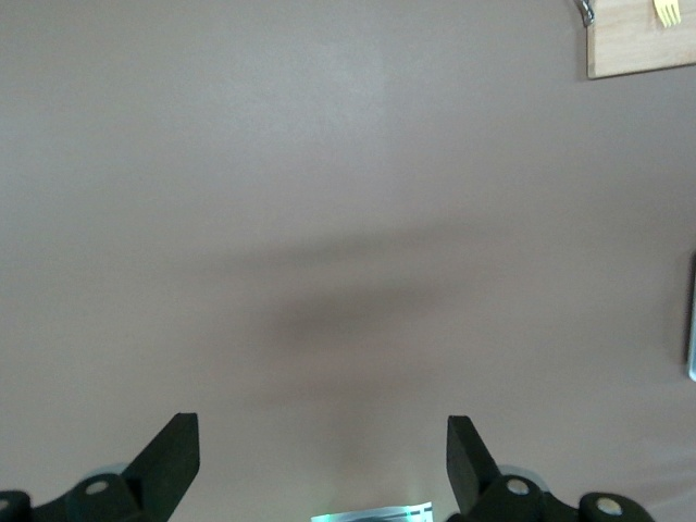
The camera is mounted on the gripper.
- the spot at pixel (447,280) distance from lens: 23 in.
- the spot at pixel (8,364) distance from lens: 23 in.
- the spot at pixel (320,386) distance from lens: 24 in.
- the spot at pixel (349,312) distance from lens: 23 in.
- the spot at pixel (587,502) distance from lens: 4 in.
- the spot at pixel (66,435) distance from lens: 24 in.
